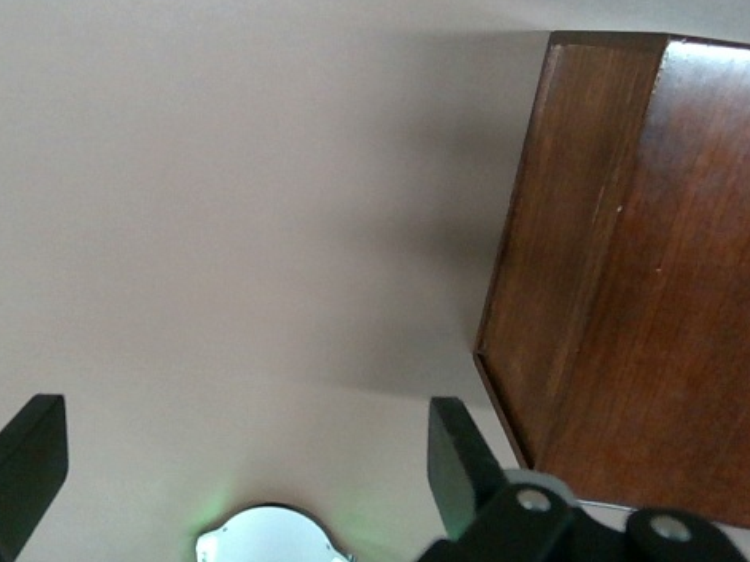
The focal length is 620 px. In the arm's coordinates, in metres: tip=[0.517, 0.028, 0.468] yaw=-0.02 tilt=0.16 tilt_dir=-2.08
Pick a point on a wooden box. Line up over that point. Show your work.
Wooden box: pixel (632, 349)
Where the gripper would land: (308, 153)
Offset right in the image ≈ 0.233 m
Offset up in the image ≈ -0.108 m
Image right, in the arm's axes = (cos(yaw), sin(yaw)) = (cos(-0.02), sin(-0.02)) = (1.000, -0.020)
Image up, in the arm's axes = (-sin(yaw), cos(yaw)) = (0.020, 1.000)
Move = offset right × image right + offset up × image up = 0.233 × (1.000, -0.020) + (-0.108) × (0.020, 1.000) = (0.231, -0.113) m
New position = tip + move = (0.517, 0.028) + (0.231, -0.113) = (0.748, -0.085) m
Distance to move = √(0.231² + (-0.113)²) = 0.257 m
Lined up to begin with (within 0.02 m)? 0.257 ≥ 0.02, so no
